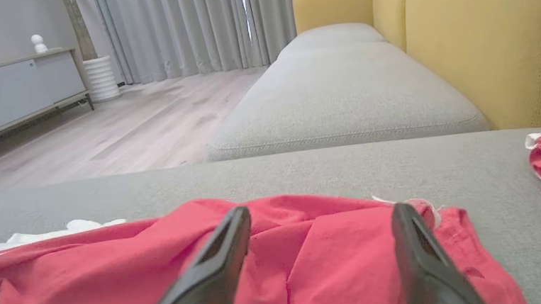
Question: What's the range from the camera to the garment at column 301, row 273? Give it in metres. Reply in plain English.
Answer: Maybe 0.198 m.

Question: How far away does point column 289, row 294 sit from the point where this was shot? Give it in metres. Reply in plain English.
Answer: That's 0.192 m.

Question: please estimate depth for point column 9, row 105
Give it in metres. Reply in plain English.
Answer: 2.340 m.

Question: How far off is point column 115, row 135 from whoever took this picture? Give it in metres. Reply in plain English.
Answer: About 2.215 m from the camera.

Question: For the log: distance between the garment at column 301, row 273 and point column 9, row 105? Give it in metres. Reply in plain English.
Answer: The distance is about 2.696 m.

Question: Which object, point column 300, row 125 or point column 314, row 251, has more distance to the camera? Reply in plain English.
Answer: Farther: point column 300, row 125

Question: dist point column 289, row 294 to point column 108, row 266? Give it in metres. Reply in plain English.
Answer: It's about 0.101 m.

